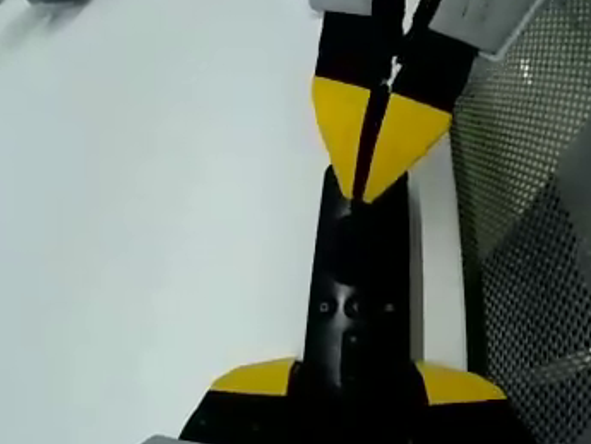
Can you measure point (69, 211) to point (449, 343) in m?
0.214
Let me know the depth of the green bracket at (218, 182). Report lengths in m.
No green bracket in this image.
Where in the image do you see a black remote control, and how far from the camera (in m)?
(357, 294), 0.125 meters
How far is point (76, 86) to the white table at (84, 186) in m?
0.128
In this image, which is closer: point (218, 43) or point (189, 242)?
point (189, 242)
